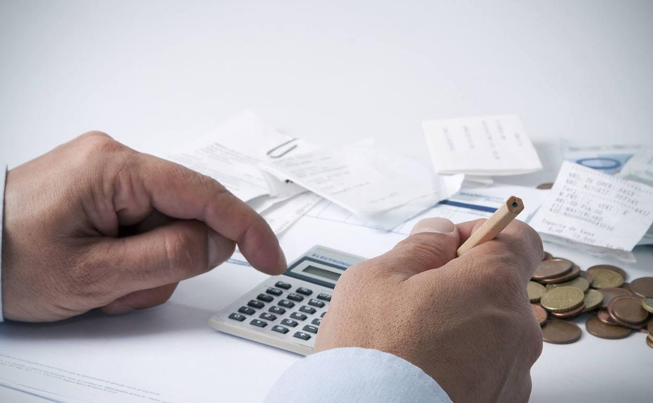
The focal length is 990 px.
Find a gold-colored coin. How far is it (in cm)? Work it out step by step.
Position in the image: (562, 299)
Edges: (540, 302), (584, 295)
Apparent size = sqrt((584 - 540)^2 + (302 - 295)^2) = 45 px
True size: about 2.7 cm
Distance = focal length * true size / apparent size = 990 * 2.7 / 45 = 59.4 cm
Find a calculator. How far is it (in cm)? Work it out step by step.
Position in the image: (288, 302)
Edges: (238, 336), (358, 256)
Apparent size = sqrt((358 - 238)^2 + (336 - 256)^2) = 144 px
True size: about 8.6 cm
Distance = focal length * true size / apparent size = 990 * 8.6 / 144 = 59.1 cm
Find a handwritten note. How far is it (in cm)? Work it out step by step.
Position in the image: (481, 146)
Edges: (427, 140), (537, 153)
Apparent size = sqrt((537 - 427)^2 + (153 - 140)^2) = 111 px
True size: about 9.2 cm
Distance = focal length * true size / apparent size = 990 * 9.2 / 111 = 82.1 cm
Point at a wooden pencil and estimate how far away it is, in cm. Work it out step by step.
Position in the image: (494, 224)
Edges: (456, 255), (521, 200)
Apparent size = sqrt((521 - 456)^2 + (255 - 200)^2) = 85 px
True size: about 4.1 cm
Distance = focal length * true size / apparent size = 990 * 4.1 / 85 = 47.8 cm
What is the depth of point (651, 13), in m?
0.997
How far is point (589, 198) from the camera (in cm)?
69.8
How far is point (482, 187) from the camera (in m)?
0.779
